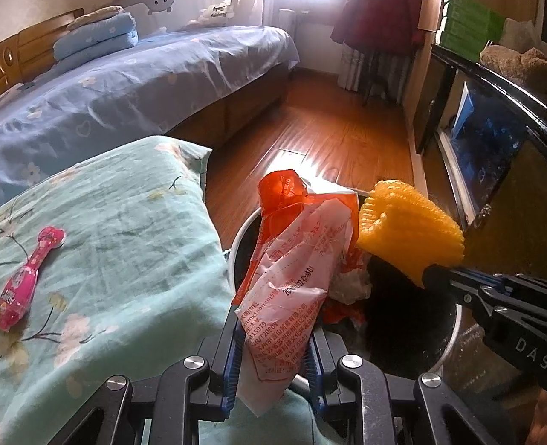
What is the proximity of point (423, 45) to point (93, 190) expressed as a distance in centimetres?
180.4

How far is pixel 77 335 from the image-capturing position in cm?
12.5

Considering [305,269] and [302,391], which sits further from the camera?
[302,391]

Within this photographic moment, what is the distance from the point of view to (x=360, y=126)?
144.6 cm

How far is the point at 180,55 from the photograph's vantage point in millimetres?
649

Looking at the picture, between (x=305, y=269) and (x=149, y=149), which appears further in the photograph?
(x=149, y=149)

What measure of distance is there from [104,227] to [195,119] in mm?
714

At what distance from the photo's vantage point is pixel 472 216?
490 millimetres

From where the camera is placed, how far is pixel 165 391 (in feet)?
0.19

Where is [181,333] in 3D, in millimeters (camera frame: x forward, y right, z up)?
(130, -51, -60)

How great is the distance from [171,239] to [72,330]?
3.92 inches

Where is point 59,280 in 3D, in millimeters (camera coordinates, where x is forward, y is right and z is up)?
(152, -168, -41)

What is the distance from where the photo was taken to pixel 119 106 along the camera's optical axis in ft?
1.59

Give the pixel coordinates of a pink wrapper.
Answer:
[27,280]

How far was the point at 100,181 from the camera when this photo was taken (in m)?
0.23

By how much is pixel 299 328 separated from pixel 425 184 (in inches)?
38.32

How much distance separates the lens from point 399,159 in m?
1.22

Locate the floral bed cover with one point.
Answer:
(97, 286)

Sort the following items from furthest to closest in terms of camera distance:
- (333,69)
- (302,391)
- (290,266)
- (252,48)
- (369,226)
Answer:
(333,69)
(252,48)
(369,226)
(302,391)
(290,266)
